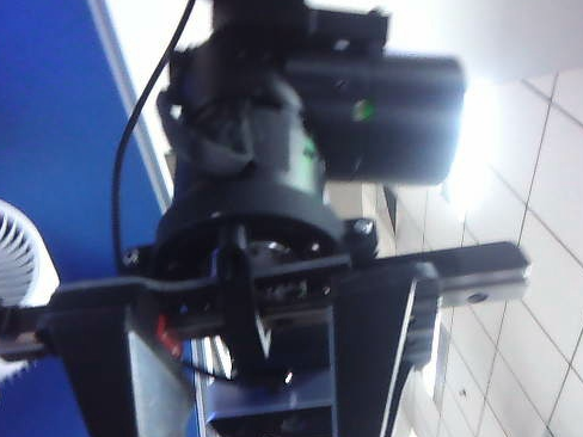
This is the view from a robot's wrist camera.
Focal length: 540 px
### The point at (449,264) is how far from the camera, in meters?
0.169 m

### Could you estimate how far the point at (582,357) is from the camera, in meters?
2.323 m

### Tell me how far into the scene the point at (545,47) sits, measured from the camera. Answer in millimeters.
1837 mm

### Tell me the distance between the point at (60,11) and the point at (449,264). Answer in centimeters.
53.8 cm

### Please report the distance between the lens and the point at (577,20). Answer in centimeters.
179.3 cm

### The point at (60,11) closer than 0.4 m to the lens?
no

